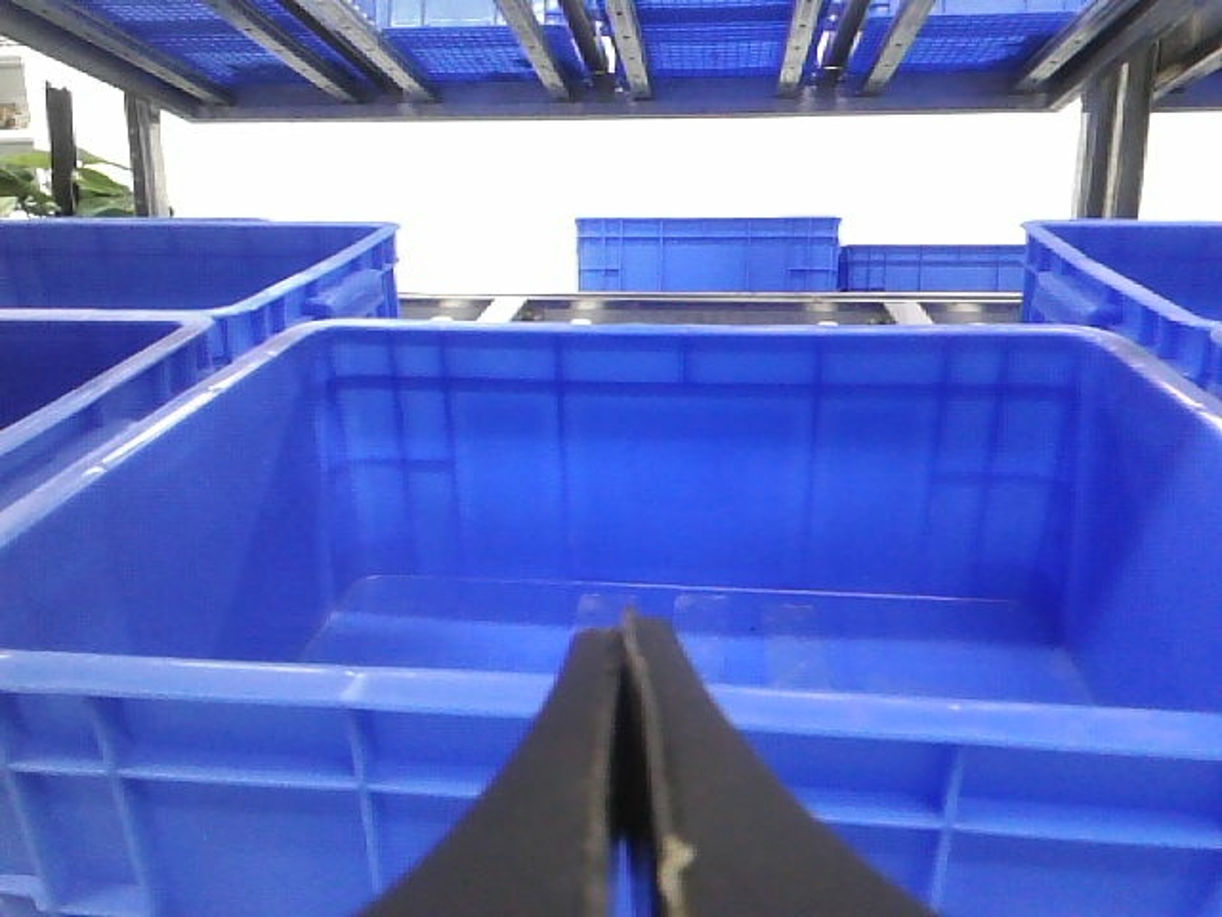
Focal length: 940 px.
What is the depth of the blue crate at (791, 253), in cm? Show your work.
Physical size ~ 41.7 cm
Edge pixels: (579, 255), (837, 255)
Apparent size = 837 - 579 = 258 px
Depth = focal length * physical size / apparent size = 940 * 41.7 / 258 = 151.9 cm
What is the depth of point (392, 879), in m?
0.242
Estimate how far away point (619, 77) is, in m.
2.086
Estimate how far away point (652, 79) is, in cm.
203.3
